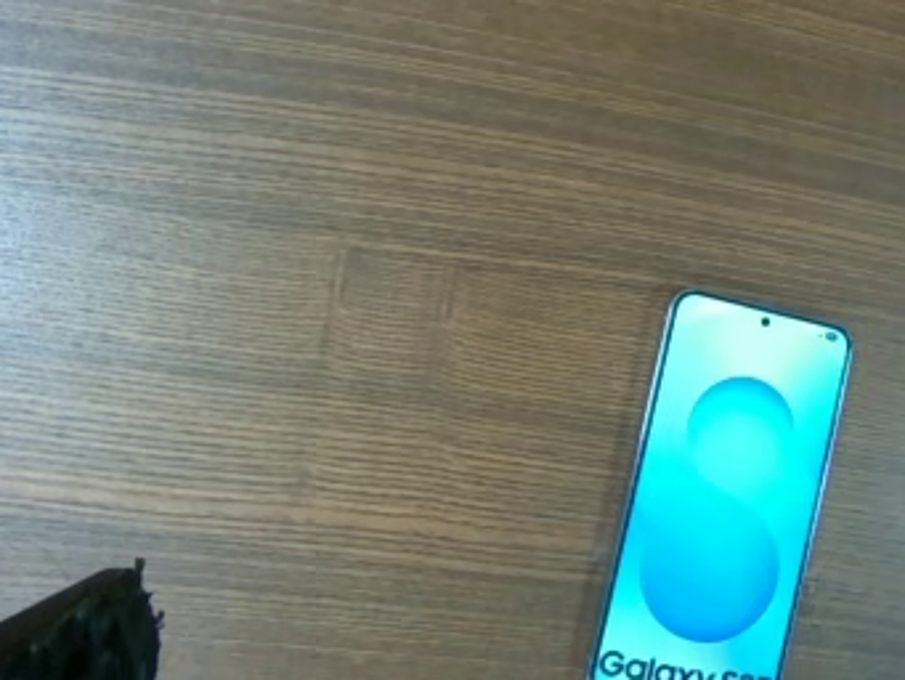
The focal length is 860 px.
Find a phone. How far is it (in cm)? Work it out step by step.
Position in the image: (757, 365)
Edges: (633, 490), (814, 532)
Size in pixels = sqrt((814 - 633)^2 + (532 - 490)^2) = 186 px
Real size ≈ 6.9 cm
Distance = focal length * real size / size in pixels = 860 * 6.9 / 186 = 31.9 cm
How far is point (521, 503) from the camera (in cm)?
30.3
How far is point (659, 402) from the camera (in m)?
0.30
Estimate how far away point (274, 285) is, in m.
0.29
